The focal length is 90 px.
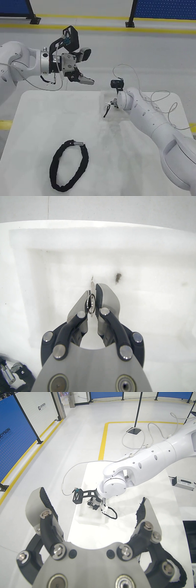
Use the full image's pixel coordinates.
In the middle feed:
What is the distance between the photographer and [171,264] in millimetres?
125

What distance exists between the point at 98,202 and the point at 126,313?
0.836 metres

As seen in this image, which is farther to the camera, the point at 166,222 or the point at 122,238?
the point at 166,222

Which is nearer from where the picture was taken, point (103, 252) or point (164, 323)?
point (103, 252)

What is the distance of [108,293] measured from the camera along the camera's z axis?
0.094 metres

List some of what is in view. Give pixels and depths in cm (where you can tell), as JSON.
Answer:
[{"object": "small silver key", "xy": [91, 305]}, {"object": "white foam tray", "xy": [110, 238], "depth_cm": 12.0}]

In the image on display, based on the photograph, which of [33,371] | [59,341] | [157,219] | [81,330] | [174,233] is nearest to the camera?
[59,341]

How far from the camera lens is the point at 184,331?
0.495 ft

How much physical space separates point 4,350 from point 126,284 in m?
0.357

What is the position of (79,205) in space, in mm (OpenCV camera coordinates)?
(-141, -665, 601)

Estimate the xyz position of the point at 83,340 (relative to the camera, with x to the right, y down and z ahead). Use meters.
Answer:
(-0.032, 0.100, 0.189)

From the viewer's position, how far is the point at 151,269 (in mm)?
128

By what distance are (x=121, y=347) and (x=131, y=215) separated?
33.83 inches

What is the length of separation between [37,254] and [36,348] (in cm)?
21.6

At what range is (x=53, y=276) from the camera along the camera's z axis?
0.148m

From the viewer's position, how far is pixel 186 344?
0.174m

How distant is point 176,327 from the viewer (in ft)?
0.484

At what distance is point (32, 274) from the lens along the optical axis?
0.150 meters
